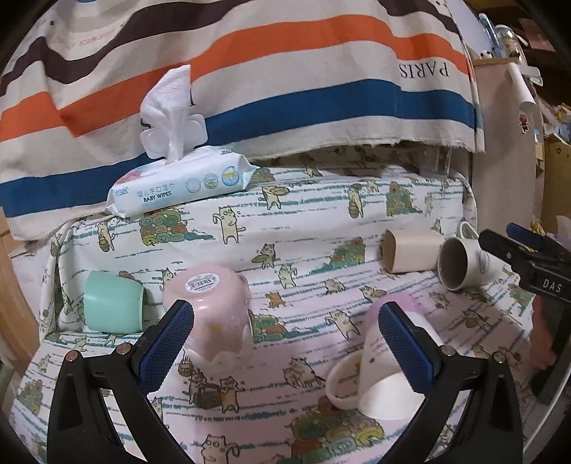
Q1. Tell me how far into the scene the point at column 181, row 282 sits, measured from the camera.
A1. approximately 19.5 cm

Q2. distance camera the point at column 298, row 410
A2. approximately 15.0 cm

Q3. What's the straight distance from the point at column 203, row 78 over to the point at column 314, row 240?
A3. approximately 32.3 cm

